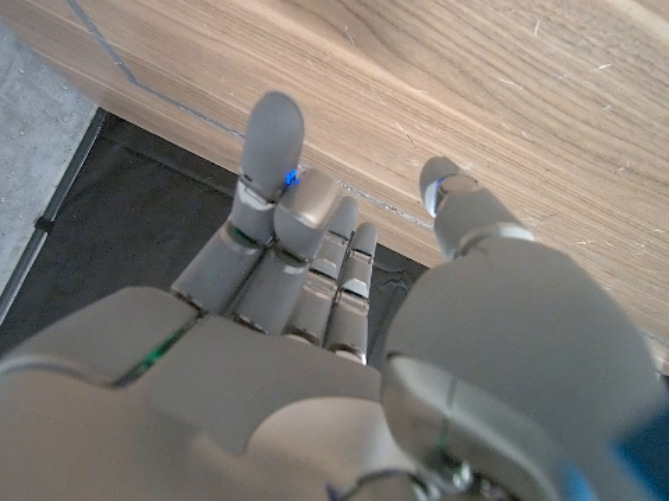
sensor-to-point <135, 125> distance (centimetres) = 70
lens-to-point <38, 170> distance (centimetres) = 62
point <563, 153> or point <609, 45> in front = point <609, 45>
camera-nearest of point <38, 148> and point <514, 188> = point <514, 188>
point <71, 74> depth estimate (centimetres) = 54
